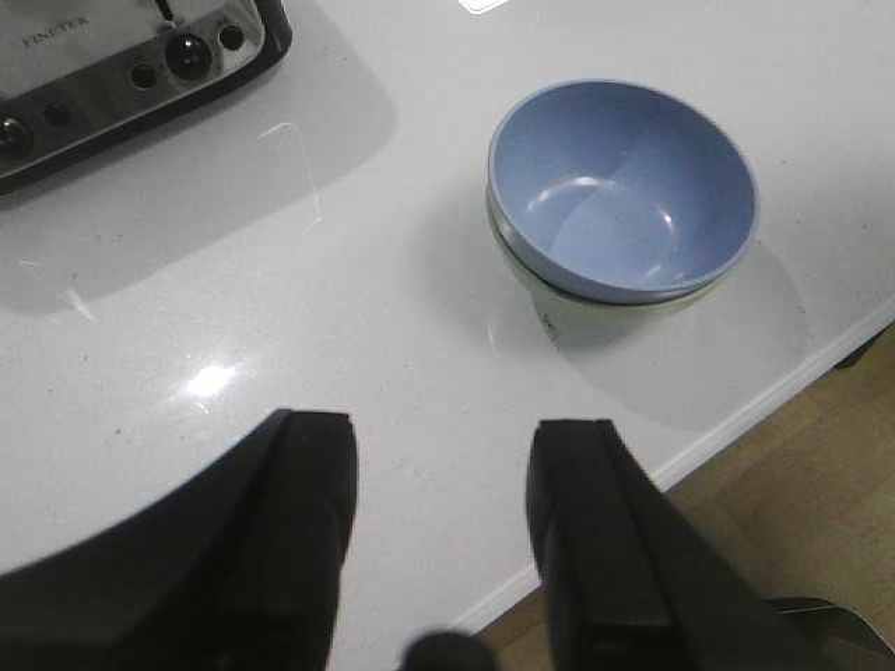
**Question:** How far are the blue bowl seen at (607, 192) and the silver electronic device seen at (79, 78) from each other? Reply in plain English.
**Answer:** The distance is about 32 cm.

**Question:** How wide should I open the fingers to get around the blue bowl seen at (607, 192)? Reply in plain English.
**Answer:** Looks like 13 cm.

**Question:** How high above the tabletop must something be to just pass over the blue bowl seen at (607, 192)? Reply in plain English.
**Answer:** It reaches 8 cm.

